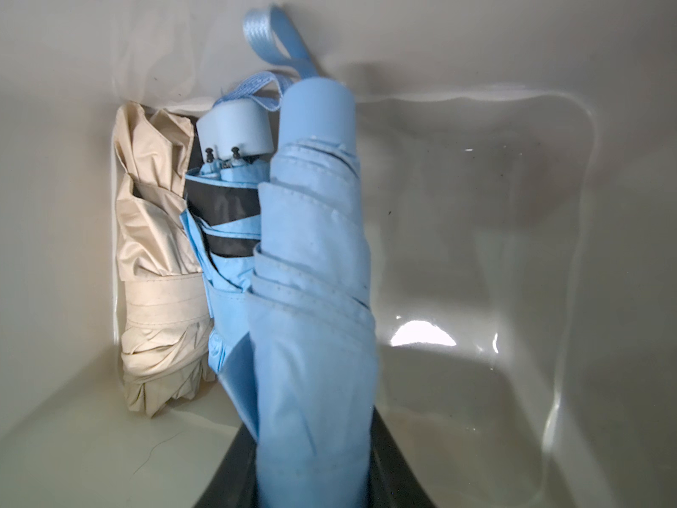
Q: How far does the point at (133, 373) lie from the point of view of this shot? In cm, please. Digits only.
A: 16.6
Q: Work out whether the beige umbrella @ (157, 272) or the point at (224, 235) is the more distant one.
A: beige umbrella @ (157, 272)
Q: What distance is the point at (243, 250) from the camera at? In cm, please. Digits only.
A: 13.1
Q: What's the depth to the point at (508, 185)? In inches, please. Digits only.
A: 6.8
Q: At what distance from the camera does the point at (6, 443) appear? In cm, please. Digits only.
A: 12.7
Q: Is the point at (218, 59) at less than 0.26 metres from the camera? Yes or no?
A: yes
